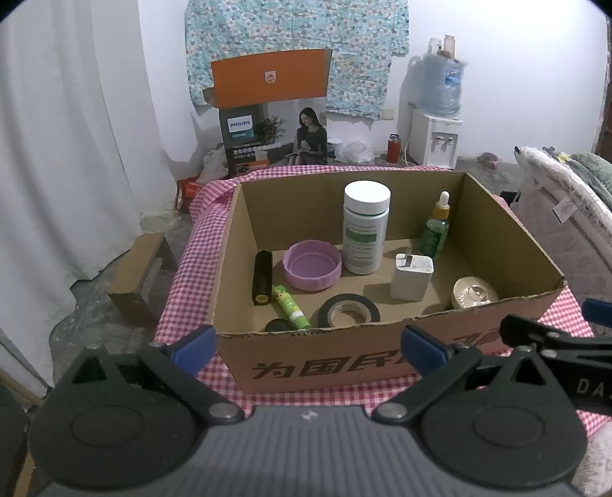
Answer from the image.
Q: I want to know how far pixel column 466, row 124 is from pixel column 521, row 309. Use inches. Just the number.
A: 81.6
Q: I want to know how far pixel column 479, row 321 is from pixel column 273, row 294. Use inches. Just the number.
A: 9.3
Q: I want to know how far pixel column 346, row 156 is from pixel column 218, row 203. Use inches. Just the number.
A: 56.0
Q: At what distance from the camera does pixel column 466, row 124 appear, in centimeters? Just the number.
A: 169.3
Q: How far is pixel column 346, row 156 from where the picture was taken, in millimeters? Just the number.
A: 1750
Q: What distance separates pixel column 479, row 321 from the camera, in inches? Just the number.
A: 7.8
